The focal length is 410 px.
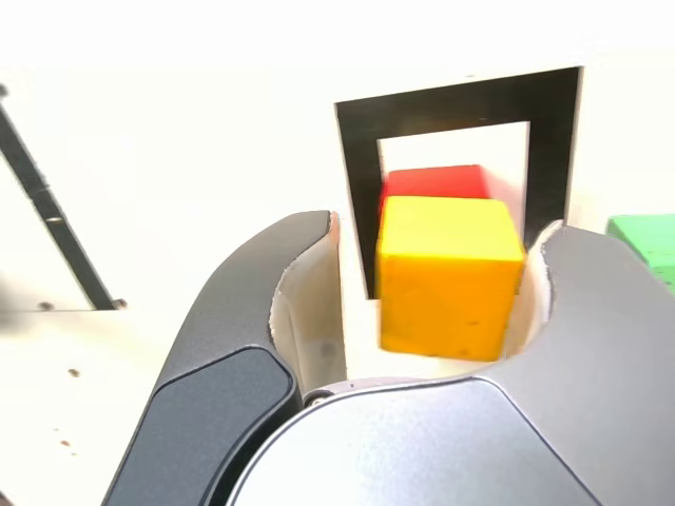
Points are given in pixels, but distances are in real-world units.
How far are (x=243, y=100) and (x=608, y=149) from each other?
0.16 metres

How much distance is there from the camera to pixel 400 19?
6.23 inches

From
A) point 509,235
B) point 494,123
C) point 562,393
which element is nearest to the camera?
point 562,393

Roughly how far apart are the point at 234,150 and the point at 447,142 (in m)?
0.10

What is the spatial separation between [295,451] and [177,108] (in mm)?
182

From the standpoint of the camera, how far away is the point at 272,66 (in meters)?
0.18

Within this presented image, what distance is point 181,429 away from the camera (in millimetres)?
62

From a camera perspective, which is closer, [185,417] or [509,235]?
[185,417]

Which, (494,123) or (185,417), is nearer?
(185,417)

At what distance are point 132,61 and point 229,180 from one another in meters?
0.07

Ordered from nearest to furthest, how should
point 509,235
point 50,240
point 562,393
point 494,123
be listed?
point 562,393 < point 509,235 < point 494,123 < point 50,240

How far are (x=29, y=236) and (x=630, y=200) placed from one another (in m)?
0.33

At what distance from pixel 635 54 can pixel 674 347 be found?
137 mm

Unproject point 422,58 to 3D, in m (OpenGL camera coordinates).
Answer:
(0.035, 0.078, -0.164)

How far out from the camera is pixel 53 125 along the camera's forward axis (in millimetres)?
211

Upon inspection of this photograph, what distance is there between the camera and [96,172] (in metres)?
0.22

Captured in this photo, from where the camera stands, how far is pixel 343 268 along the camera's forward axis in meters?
0.22

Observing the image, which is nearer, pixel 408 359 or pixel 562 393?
pixel 562 393

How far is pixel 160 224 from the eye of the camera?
230mm

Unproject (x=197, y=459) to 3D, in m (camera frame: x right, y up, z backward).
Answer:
(-0.019, -0.029, -0.058)

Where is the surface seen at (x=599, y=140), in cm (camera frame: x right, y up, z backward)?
(10.8, 4.6, -16.7)

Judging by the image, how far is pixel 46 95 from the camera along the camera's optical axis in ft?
0.67

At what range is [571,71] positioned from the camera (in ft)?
0.51
